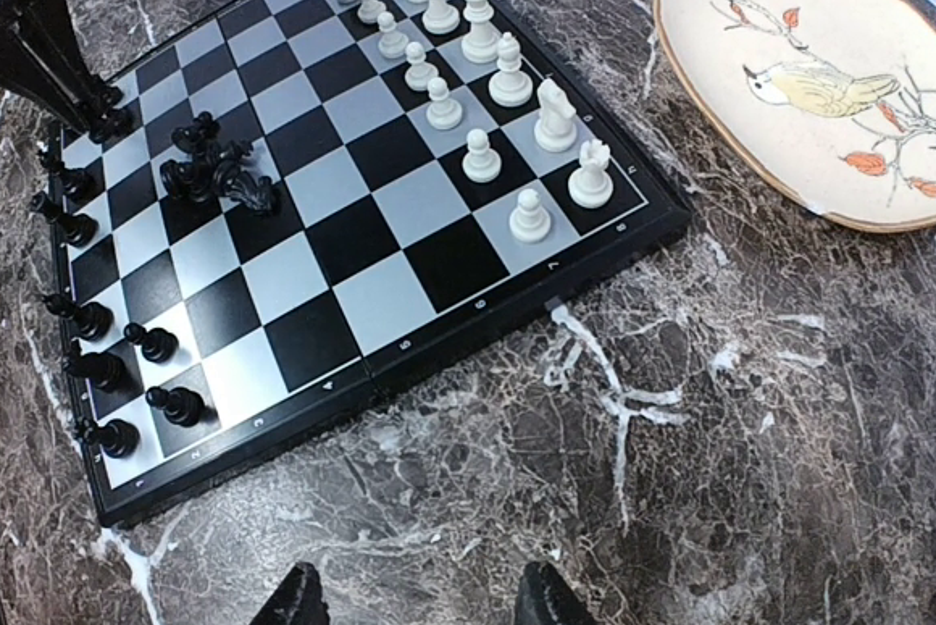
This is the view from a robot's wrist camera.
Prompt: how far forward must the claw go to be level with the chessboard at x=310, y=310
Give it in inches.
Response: 5.3in

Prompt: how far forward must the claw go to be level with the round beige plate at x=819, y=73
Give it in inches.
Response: 7.4in

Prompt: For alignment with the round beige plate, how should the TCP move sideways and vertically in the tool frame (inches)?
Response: Right by 8.1in and up by 4.1in

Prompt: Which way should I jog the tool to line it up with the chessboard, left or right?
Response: Left

